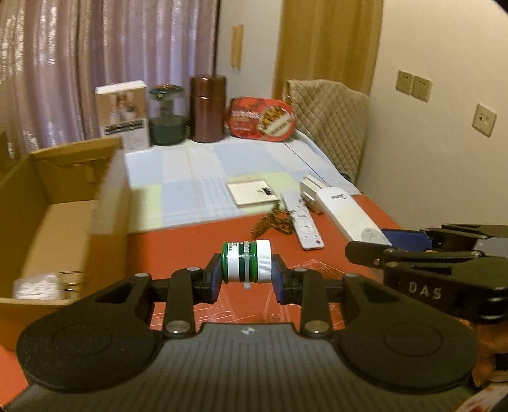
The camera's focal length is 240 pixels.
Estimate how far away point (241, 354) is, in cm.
5.0
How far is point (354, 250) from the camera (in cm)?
18.1
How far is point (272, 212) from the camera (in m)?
0.420
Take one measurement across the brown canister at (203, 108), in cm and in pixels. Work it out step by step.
Real span ≈ 10.1 cm
Edge pixels: (189, 108), (225, 109)
Span in the image = √((225 − 189)² + (109 − 108)²) = 36 px
